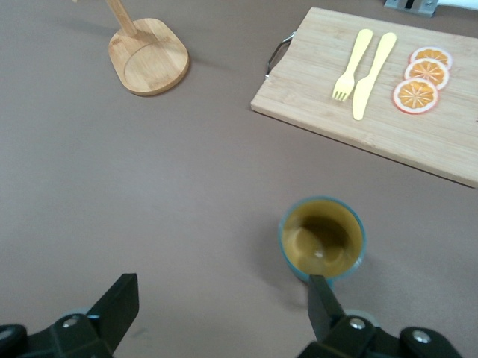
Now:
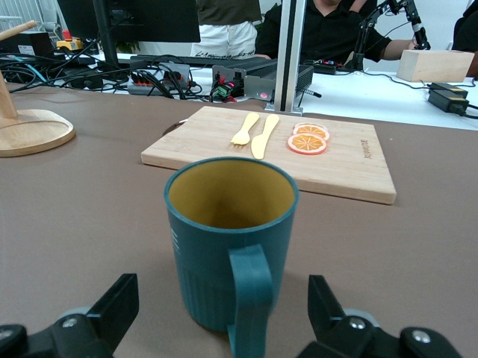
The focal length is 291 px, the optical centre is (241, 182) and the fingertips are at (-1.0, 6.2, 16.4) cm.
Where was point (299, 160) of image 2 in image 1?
[398, 124]
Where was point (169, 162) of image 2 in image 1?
[275, 114]
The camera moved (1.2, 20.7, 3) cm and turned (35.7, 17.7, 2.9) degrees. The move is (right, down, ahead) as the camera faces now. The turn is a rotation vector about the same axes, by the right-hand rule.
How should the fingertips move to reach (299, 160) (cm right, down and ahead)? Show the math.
Match in image 1: (398, 124)
Lens distortion: small
Corrected for the turn = (398, 124) rotated by (-35.7, -17.7, -2.9) degrees = (302, 306)
Disparity in y = 306 − 160 = 146 px
Pixels from centre = 306 − 182 = 124 px
Depth = (focal length × move down − pixels from centre × move ahead) / disparity = (291 × 20.7 − 124 × 3) / 146 = (6023.7 − 372) / 146 = 5651.7 / 146 = 38.7 cm
Right of the camera = (x − centre x) × depth / focal length = (299 − 241) × 38.7 / 291 = 7.7 cm
Down from the camera = (y − centre y) × depth / focal length = (160 − 182) × 38.7 / 291 = -2.9 cm
Offset = (right, down, depth) − fingertips = (7.7, -2.9, 38.7) − (-1.0, 6.2, 16.4) = (8.7, -9.1, 22.3) cm
Between the fingers? no
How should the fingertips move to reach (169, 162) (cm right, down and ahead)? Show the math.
Match in image 1: (275, 114)
Lens distortion: small
Corrected for the turn = (275, 114) rotated by (-35.7, -17.7, -2.9) degrees = (182, 305)
Disparity in y = 305 − 162 = 143 px
Pixels from centre = 305 − 182 = 123 px
Depth = (focal length × move down − pixels from centre × move ahead) / disparity = (291 × 20.7 − 123 × 3) / 143 = (6023.7 − 369) / 143 = 5654.7 / 143 = 39.5 cm
Right of the camera = (x − centre x) × depth / focal length = (169 − 241) × 39.5 / 291 = -9.8 cm
Down from the camera = (y − centre y) × depth / focal length = (162 − 182) × 39.5 / 291 = -2.7 cm
Offset = (right, down, depth) − fingertips = (-9.8, -2.7, 39.5) − (-1.0, 6.2, 16.4) = (-8.8, -8.9, 23.1) cm
Between the fingers? no
